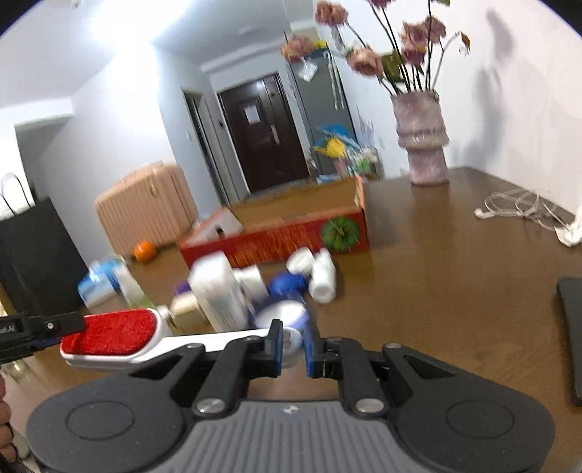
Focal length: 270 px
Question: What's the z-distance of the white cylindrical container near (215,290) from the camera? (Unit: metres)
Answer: ~0.28 metres

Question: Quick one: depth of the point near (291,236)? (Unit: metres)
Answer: ~0.41 metres

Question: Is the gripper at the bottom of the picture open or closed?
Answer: It looks open.

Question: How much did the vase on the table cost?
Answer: I can't tell the vase's price from the photo.

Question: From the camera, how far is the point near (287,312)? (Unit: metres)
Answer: ~0.32 metres

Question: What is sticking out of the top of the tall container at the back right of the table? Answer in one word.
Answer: Flowers

